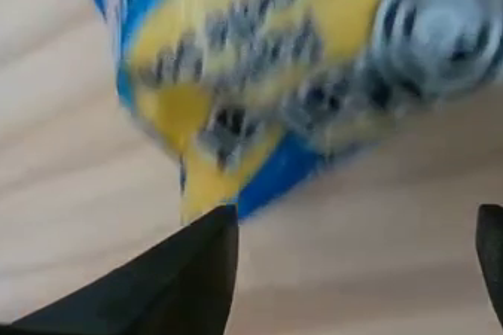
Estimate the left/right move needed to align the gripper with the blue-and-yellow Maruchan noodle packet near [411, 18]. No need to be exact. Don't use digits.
Right five millimetres.
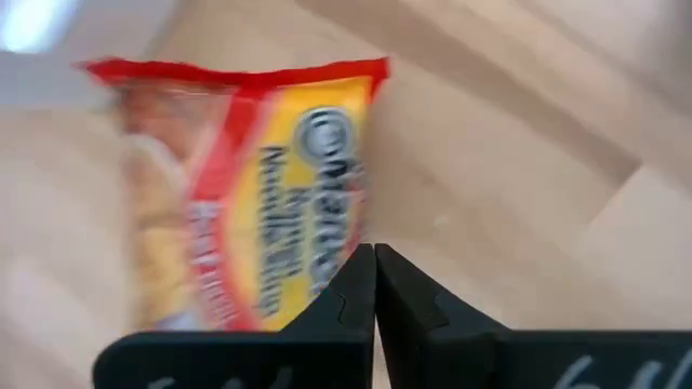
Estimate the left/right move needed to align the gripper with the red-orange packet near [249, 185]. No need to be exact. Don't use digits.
Left fifty-three millimetres.
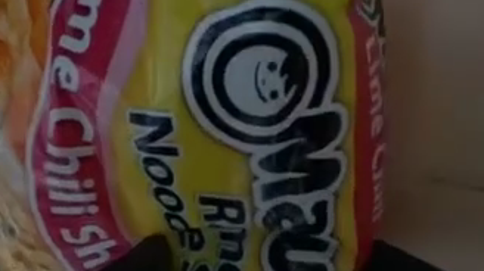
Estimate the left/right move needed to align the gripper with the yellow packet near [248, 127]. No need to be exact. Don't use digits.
Left six millimetres.
